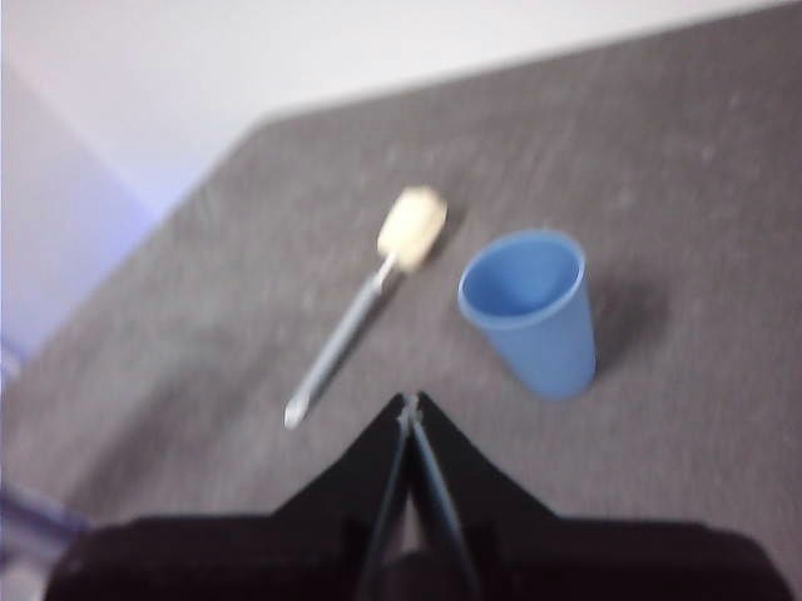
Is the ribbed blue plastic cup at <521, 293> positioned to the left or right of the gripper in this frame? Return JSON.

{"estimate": "right"}

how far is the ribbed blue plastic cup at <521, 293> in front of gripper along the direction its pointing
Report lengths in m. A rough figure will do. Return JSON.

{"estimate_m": 0.28}

